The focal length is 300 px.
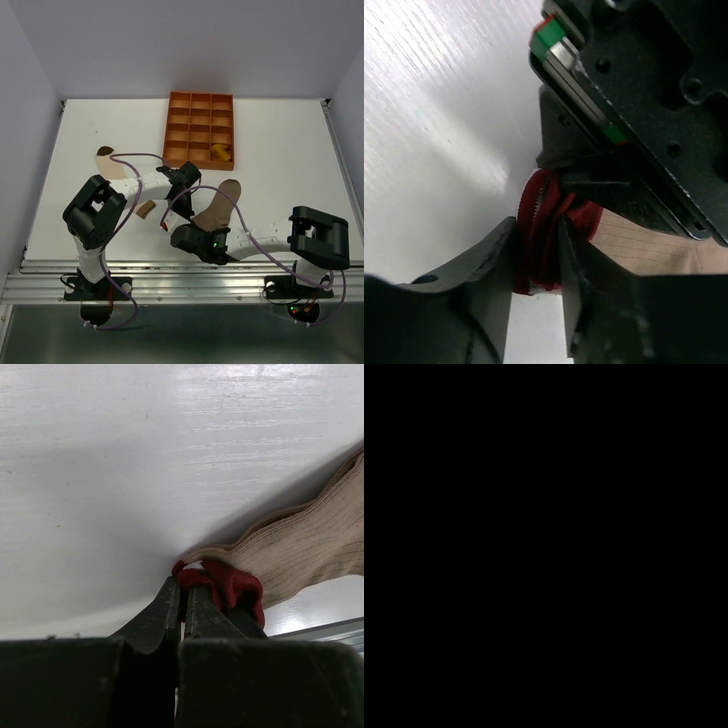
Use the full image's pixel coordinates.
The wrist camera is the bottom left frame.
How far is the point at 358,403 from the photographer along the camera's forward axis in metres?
0.097

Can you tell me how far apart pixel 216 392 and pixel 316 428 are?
4.0 centimetres

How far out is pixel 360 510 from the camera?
12.9 cm

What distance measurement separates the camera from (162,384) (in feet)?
0.270

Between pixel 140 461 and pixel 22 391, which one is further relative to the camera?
pixel 140 461

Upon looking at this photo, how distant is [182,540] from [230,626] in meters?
0.056

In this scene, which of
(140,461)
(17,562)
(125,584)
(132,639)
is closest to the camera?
(132,639)

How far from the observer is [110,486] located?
0.104 meters

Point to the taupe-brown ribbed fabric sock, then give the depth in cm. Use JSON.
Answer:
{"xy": [363, 523], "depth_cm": 13.6}

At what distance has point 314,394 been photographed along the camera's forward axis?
0.092m

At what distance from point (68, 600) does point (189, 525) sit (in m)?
0.074

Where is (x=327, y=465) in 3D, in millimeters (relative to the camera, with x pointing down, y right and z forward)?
(-32, 58, 115)

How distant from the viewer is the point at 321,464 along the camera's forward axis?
114 millimetres

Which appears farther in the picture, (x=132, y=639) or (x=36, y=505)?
(x=36, y=505)

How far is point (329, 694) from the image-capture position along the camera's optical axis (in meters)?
0.029

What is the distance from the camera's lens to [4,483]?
0.316ft

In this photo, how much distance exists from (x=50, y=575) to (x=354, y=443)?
0.136 metres

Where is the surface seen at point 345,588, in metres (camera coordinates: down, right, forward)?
(0.030, 0.116, 0.202)
